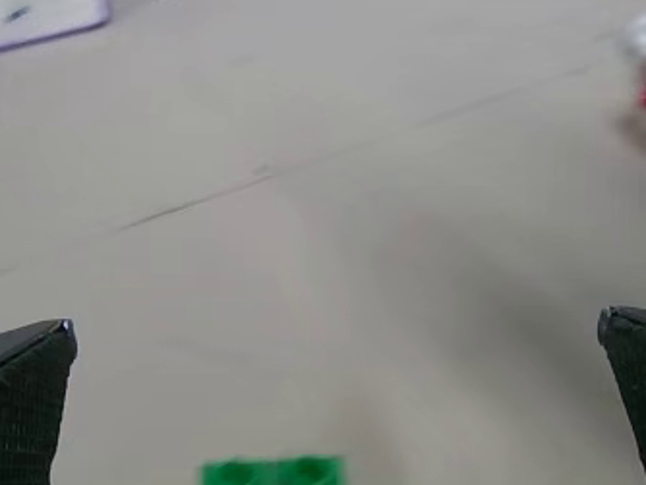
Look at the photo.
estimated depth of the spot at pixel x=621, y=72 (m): 0.45
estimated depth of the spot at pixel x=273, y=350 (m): 0.24
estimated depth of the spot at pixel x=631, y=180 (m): 0.34
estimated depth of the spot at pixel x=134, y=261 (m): 0.28
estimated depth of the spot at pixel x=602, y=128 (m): 0.39
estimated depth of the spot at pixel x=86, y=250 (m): 0.29
